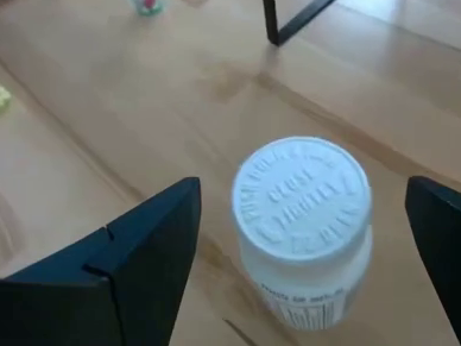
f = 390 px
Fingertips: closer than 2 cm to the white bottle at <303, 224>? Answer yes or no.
Yes

